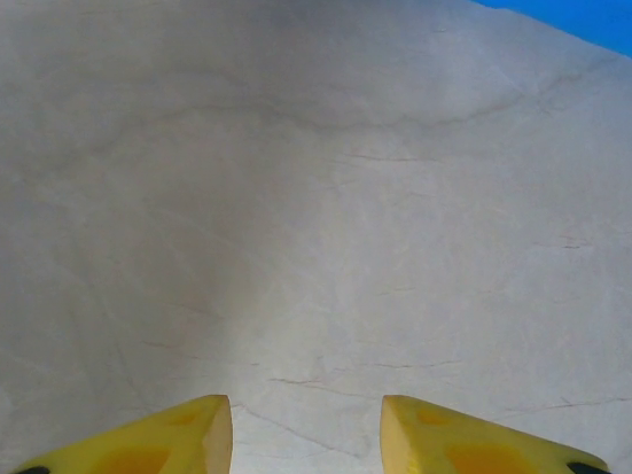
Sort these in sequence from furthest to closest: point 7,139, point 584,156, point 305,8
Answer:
1. point 584,156
2. point 305,8
3. point 7,139

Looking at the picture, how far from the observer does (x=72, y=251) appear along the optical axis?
0.525ft

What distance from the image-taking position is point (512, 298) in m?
0.214

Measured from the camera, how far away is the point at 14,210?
0.505ft

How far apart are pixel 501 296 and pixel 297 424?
4.35 inches

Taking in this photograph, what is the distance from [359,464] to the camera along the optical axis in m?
0.197

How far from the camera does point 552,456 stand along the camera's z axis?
6.5cm

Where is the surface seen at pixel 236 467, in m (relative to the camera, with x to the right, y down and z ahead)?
(-0.033, 0.095, 0.181)

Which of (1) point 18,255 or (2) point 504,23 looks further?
(2) point 504,23

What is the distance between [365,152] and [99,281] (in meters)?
0.116

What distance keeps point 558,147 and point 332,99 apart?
0.114m

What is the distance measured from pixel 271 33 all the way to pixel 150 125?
2.32 inches

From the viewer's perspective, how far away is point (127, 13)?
161 mm

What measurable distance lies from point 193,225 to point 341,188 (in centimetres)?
6.2

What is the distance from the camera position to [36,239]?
0.156 meters

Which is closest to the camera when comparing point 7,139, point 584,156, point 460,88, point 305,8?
point 7,139

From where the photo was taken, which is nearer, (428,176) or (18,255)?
(18,255)

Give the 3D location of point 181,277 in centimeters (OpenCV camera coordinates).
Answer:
(-5.2, 1.5, 17.1)

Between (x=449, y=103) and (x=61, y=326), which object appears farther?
(x=449, y=103)

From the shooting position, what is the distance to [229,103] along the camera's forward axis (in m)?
0.173

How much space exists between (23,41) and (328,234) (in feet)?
0.426

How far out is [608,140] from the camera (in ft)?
0.739

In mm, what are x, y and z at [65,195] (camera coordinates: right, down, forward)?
(-90, -15, 158)
